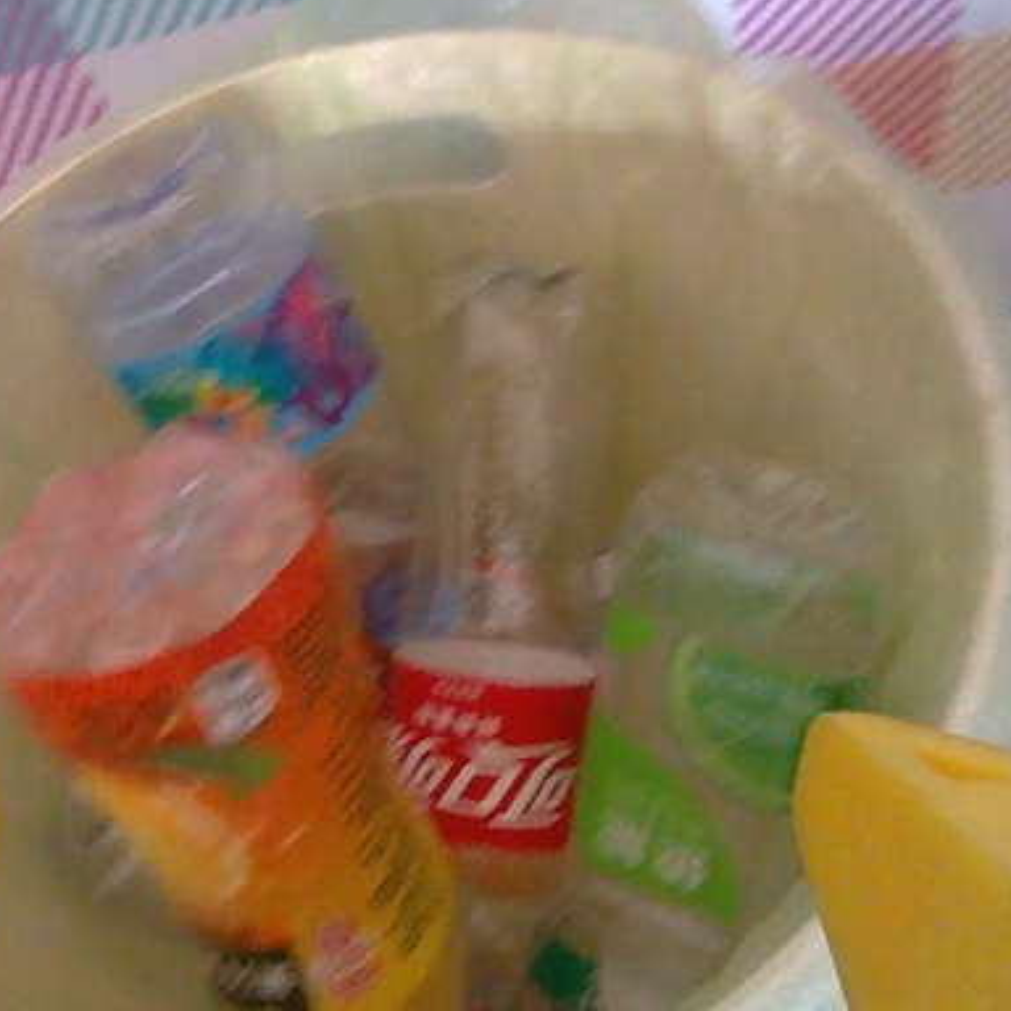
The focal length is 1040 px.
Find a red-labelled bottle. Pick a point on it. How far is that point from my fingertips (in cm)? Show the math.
Where the fingertips would meet: pixel (391, 772), depth: about 9.3 cm
Red-labelled bottle: pixel (488, 775), depth: about 27.6 cm
Ahead = object depth - fingertip depth = 27.6 - 9.3 = 18.3 cm
Right of the fingertips: about 2.9 cm
Down from the fingertips: about 7.0 cm
Distance = sqrt(ahead^2 + right^2 + down^2) = sqrt(18.3^2 + 2.9^2 + 7.0^2) = 19.8 cm
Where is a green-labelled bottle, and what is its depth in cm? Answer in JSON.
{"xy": [704, 762], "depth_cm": 22.7}
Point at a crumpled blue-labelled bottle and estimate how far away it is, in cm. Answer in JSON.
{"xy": [217, 288], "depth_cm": 26.4}
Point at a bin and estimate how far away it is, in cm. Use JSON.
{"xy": [809, 248], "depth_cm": 24.0}
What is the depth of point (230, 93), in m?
0.302
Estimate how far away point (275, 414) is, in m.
0.275
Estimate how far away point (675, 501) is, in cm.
23.4
